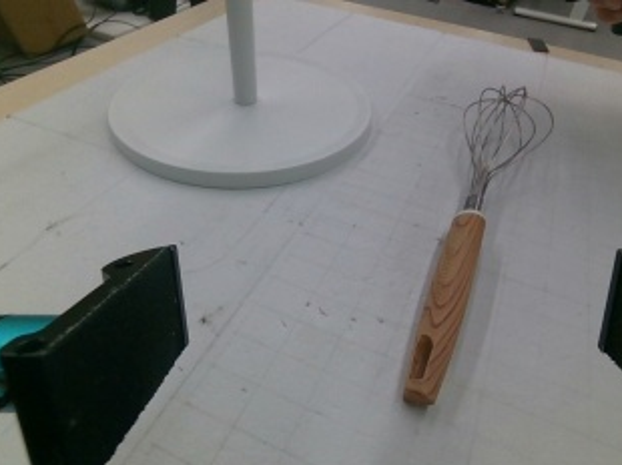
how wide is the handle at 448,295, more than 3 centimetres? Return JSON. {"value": false}
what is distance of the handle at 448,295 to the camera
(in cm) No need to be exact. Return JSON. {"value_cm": 22}
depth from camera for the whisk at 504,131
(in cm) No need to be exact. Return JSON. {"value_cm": 39}
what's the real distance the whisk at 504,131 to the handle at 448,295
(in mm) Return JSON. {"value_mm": 227}
